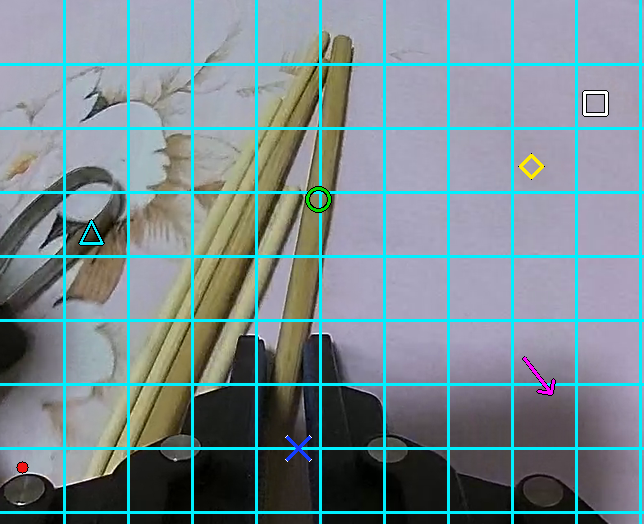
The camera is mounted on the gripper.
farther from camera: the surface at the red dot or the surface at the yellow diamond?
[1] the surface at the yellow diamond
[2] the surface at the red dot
1
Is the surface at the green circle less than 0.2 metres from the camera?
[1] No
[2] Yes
2
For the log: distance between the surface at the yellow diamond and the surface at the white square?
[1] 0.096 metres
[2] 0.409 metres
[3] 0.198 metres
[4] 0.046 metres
4
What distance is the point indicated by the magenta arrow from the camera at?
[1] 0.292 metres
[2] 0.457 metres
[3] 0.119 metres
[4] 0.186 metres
3
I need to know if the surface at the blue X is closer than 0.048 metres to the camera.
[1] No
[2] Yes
1
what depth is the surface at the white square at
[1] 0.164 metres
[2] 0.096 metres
1
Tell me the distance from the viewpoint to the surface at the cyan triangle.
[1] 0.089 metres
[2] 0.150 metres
2
